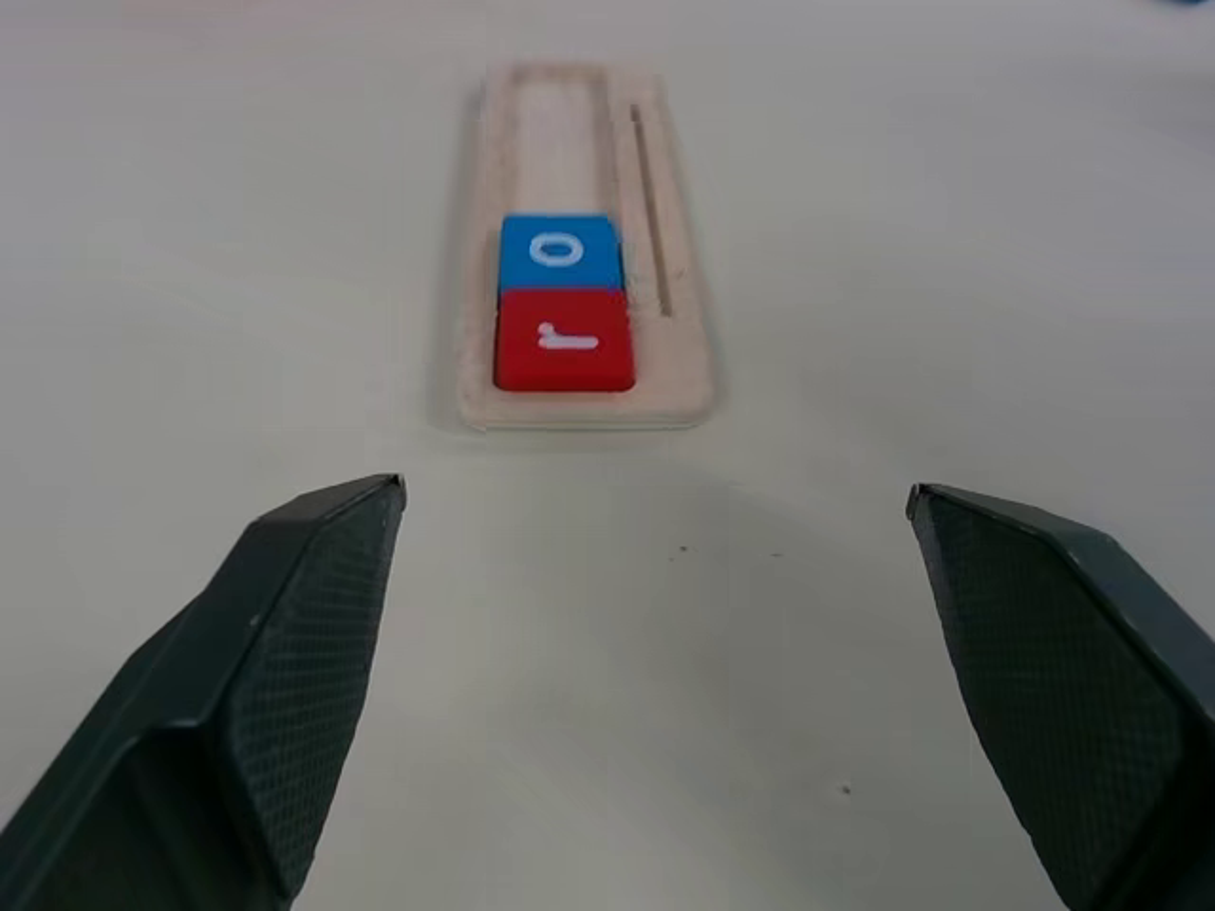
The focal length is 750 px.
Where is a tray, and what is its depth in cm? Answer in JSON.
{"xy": [570, 131], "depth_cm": 26.4}
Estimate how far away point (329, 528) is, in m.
0.07
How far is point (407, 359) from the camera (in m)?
0.20
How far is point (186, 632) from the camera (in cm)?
6.1
